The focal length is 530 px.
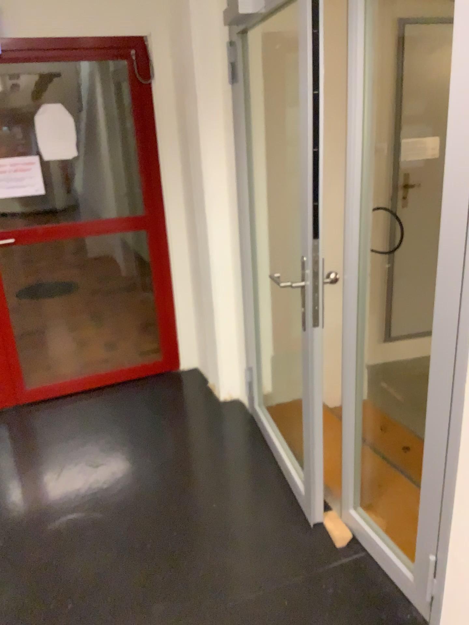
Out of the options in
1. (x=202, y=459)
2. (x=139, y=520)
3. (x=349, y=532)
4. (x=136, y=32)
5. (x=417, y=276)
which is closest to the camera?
(x=349, y=532)

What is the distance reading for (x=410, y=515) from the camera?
2215 millimetres

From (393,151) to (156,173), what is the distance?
5.09 feet

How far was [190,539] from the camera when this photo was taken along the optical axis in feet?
7.06

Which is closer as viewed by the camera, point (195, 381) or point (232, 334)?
point (232, 334)

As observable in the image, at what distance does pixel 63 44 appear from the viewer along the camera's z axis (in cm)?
284

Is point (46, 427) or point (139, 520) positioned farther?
point (46, 427)

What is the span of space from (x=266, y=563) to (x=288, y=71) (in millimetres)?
2212

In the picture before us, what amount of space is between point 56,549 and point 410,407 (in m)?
2.33

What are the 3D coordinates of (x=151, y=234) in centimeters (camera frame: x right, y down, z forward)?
(-52, -45, 335)

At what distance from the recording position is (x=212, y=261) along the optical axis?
9.63ft

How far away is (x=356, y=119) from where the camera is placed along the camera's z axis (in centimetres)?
164

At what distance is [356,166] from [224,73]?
1.18 meters

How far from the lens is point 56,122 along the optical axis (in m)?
2.98

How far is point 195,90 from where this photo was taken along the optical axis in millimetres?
2664

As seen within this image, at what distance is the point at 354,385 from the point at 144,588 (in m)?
1.07

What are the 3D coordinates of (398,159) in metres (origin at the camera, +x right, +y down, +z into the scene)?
(1.08, -0.97, 3.46)

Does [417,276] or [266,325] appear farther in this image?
[417,276]

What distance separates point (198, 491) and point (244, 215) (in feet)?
4.45

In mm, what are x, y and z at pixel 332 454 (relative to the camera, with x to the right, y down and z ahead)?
(431, 649, 2299)

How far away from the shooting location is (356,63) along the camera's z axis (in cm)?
160

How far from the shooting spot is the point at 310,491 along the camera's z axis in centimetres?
214

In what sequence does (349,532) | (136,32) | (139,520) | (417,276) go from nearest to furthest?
(349,532) < (139,520) < (136,32) < (417,276)
